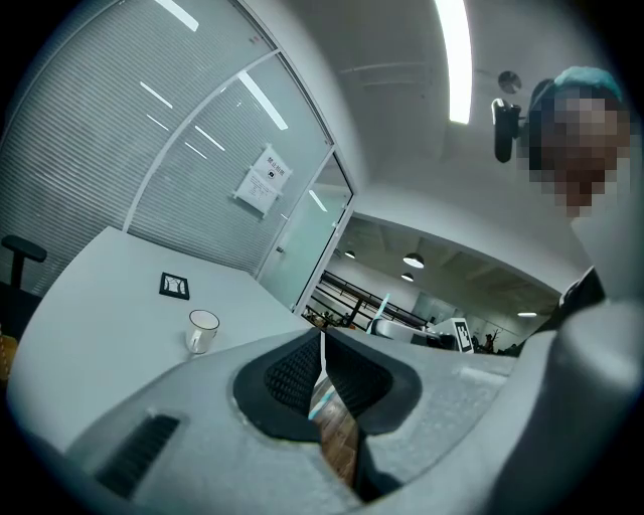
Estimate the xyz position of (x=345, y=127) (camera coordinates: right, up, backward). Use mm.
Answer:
(276, 1574, -1538)

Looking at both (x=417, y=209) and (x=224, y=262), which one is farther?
(x=417, y=209)

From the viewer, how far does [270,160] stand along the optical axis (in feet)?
3.444

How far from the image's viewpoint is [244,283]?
3.080 ft

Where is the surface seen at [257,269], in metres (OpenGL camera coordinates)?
(-0.631, -0.138, -1.378)

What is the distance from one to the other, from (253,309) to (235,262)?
0.660 meters

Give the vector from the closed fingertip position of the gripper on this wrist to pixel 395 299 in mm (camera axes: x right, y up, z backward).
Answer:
(2778, -1661, -5262)

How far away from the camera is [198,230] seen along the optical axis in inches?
33.54

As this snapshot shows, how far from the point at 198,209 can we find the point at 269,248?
27.97 inches

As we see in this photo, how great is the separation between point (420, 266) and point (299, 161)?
11.155 ft

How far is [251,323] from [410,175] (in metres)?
2.917

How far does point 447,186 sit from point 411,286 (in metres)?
4.396

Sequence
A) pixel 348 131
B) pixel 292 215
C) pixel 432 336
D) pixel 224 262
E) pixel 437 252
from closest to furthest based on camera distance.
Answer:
pixel 432 336 → pixel 224 262 → pixel 292 215 → pixel 348 131 → pixel 437 252

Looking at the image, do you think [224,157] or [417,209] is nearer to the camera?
[224,157]

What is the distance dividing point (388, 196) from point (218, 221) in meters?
2.335

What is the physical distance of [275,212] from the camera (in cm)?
130.8

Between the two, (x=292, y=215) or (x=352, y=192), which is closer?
(x=292, y=215)

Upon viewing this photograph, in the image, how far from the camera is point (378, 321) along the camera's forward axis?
19.1 centimetres

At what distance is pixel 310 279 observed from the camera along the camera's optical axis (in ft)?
7.327

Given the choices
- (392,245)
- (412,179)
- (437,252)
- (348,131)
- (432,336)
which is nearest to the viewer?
(432,336)

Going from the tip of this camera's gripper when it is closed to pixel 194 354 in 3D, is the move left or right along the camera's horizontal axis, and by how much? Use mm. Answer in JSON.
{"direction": "left", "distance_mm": 328}

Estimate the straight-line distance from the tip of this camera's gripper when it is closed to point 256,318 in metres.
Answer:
0.638

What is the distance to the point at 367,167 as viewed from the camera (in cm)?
230.3

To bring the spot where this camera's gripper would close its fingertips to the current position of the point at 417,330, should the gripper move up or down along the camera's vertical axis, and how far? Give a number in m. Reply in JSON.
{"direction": "down", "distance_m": 0.053}

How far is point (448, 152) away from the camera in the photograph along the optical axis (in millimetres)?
1830

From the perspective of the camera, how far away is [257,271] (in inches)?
54.44

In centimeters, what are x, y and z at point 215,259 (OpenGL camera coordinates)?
(-81.8, -3.3, -101.8)
